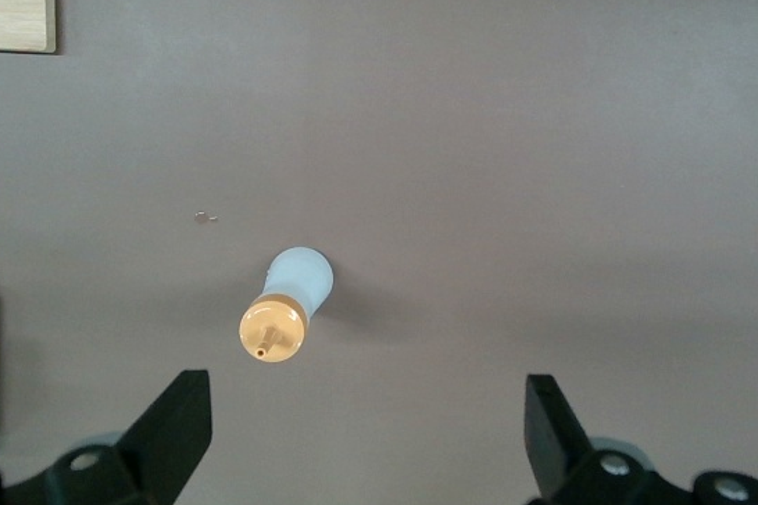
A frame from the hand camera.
1. Looking at the image, how far left or right of the fingertips is the squeeze bottle near (286, 304) in centimeters?
Maybe 8.5 cm to the left.
2. Along the approach direction, how far must the gripper still advance to reach the squeeze bottle near (286, 304) in centimeters?
I'd say 26.9 cm.
